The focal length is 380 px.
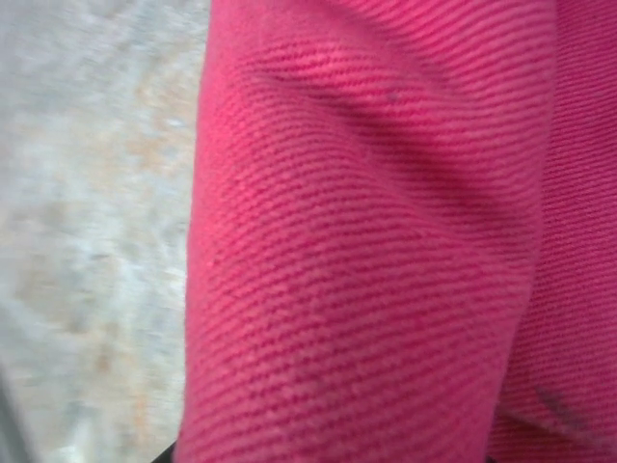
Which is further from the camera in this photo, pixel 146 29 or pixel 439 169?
pixel 146 29

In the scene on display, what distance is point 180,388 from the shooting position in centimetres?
17.7

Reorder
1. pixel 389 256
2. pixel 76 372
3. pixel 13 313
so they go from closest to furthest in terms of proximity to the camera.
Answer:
pixel 389 256 < pixel 76 372 < pixel 13 313

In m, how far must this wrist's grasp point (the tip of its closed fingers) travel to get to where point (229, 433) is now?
0.04

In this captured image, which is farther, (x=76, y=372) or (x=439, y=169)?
(x=76, y=372)

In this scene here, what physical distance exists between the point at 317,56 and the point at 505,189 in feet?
0.15

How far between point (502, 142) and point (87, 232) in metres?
0.24

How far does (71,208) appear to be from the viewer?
250 millimetres

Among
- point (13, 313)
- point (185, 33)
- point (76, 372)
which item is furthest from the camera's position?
point (13, 313)

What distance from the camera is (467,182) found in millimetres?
73

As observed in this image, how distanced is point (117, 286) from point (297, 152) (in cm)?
18.9

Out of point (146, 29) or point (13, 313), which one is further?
point (13, 313)

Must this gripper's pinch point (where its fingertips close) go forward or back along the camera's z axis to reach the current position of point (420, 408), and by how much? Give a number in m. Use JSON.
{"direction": "back", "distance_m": 0.039}

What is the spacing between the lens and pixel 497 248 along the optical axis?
0.245 feet

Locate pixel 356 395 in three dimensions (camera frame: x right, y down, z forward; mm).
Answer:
(6, 23, 53)

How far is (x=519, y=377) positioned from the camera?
94 mm

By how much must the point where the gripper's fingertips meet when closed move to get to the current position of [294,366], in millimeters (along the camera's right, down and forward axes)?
(-4, -16, -42)

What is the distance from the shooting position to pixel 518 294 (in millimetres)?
75

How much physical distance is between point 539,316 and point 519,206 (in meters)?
0.04

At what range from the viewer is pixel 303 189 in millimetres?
62

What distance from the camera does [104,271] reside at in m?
0.22

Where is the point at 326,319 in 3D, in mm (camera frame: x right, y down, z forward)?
(2, 13, 55)

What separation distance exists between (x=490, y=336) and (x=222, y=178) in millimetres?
56

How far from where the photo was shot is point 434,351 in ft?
0.20

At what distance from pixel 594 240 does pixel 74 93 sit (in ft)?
1.01

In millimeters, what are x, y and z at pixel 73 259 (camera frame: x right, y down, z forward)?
(-154, 18, 243)

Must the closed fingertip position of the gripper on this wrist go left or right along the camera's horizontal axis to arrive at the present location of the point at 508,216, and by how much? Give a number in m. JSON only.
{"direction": "right", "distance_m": 0.037}
